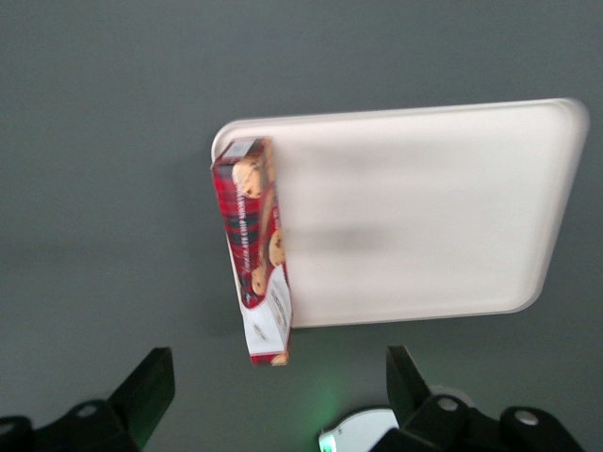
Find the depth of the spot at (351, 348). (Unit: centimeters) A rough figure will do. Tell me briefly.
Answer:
44 cm, roughly.
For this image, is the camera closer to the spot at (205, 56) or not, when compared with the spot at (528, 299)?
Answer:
Yes.
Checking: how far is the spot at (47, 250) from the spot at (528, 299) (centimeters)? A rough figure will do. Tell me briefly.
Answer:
I get 53 cm.
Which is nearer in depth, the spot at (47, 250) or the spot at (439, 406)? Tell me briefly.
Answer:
The closer one is the spot at (439, 406).
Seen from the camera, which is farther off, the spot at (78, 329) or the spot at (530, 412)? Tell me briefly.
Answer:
That would be the spot at (78, 329).
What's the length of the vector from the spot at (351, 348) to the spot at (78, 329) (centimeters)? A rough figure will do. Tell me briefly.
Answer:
Somewhere around 32 cm.
